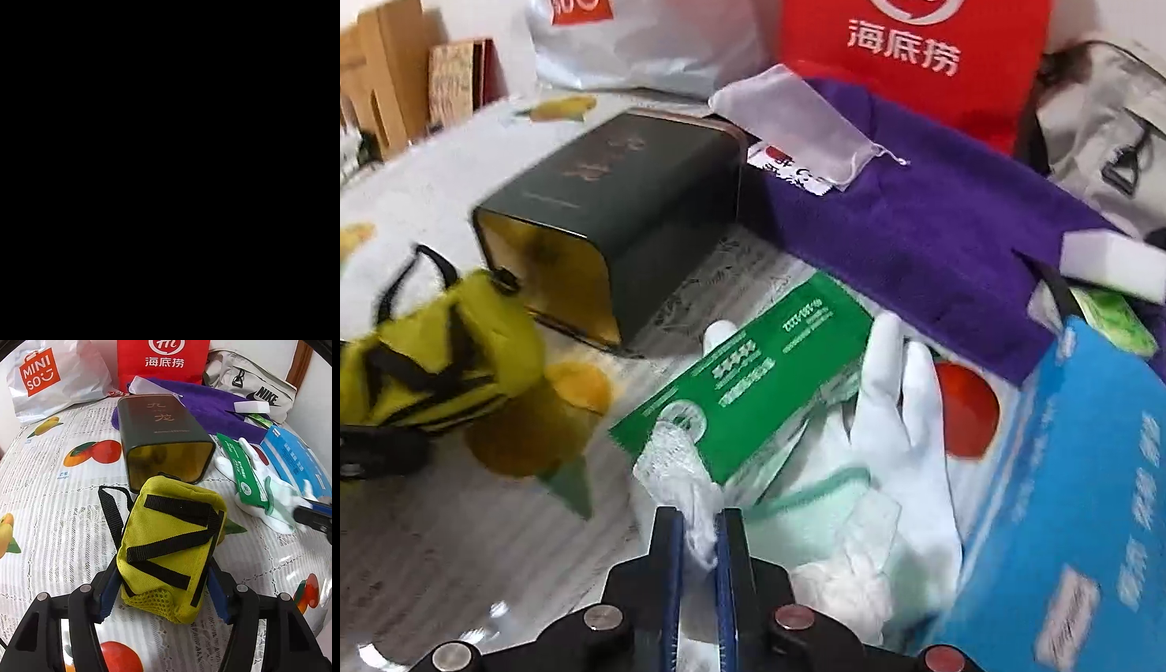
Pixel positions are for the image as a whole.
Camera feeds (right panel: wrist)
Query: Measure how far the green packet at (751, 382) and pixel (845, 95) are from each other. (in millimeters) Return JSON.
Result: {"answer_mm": 310}
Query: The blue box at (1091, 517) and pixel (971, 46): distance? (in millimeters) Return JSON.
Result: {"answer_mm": 361}
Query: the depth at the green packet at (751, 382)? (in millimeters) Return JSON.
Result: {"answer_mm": 181}
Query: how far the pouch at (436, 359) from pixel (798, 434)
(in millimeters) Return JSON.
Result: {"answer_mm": 140}
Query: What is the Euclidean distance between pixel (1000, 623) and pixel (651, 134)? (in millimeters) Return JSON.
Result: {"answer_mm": 241}
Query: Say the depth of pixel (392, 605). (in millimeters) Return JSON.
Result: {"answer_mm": 116}
